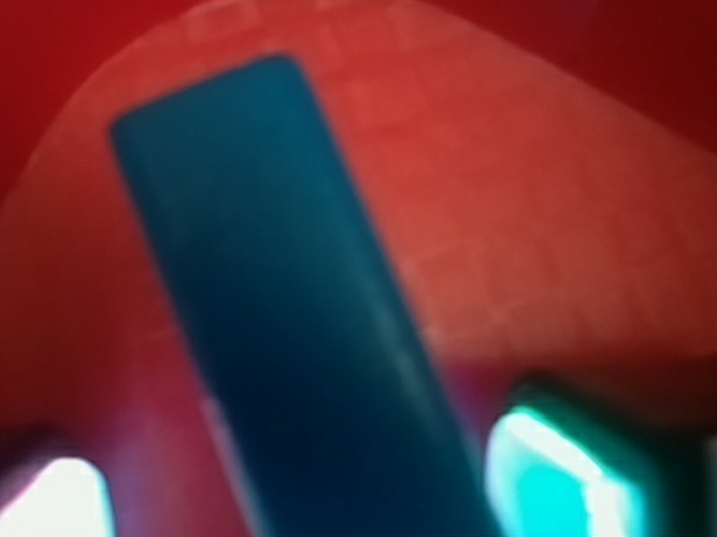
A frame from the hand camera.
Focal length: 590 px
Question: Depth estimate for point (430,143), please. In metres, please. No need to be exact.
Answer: About 0.07 m.

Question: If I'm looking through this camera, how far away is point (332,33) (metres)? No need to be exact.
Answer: About 0.07 m.

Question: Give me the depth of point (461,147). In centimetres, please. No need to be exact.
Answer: About 7 cm.

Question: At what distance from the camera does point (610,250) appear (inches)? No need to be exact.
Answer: About 3 in.

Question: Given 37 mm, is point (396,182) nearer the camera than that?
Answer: No.

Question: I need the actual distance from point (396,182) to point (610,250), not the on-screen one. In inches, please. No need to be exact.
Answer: About 1 in.

